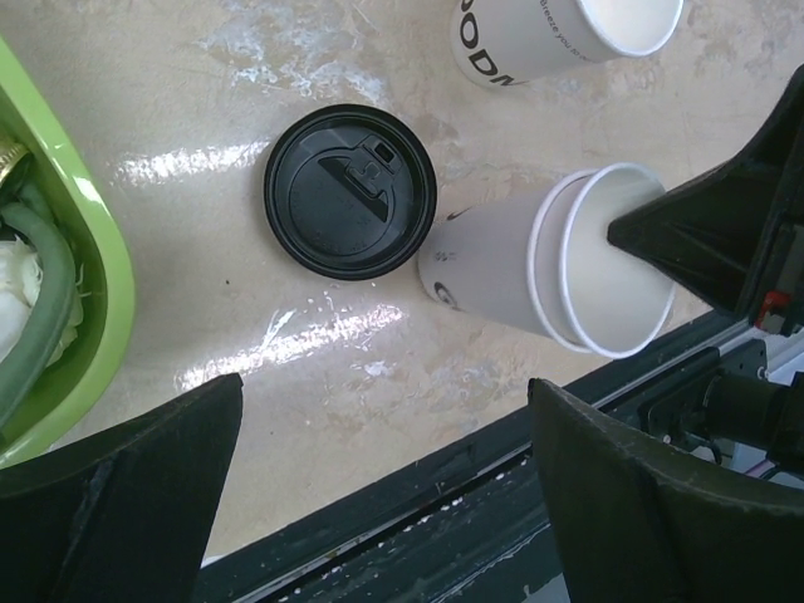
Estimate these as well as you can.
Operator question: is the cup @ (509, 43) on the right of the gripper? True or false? true
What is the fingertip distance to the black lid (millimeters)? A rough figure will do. Around 158 millimetres to the black lid.
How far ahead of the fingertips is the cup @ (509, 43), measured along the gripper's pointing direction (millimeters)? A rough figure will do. 206 millimetres from the fingertips.
